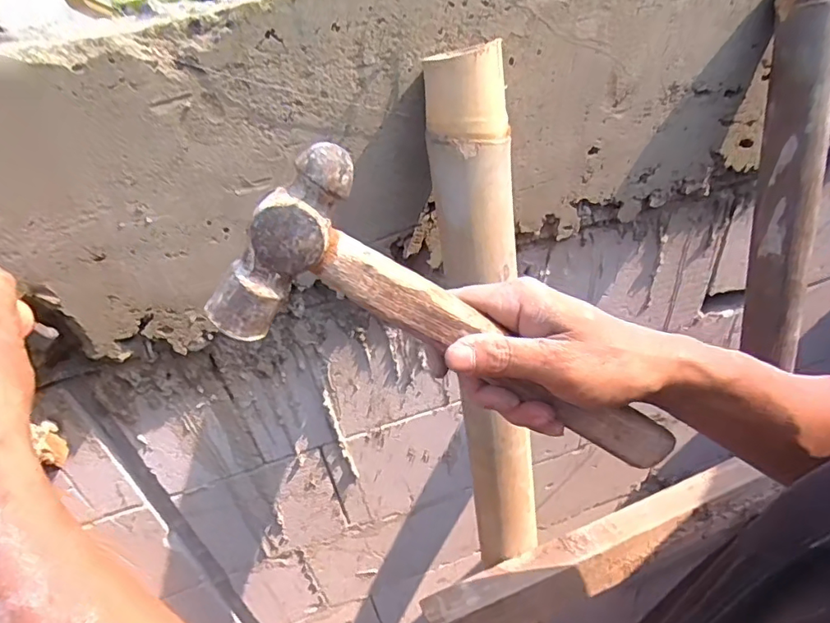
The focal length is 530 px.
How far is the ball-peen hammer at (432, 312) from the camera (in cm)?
30.2
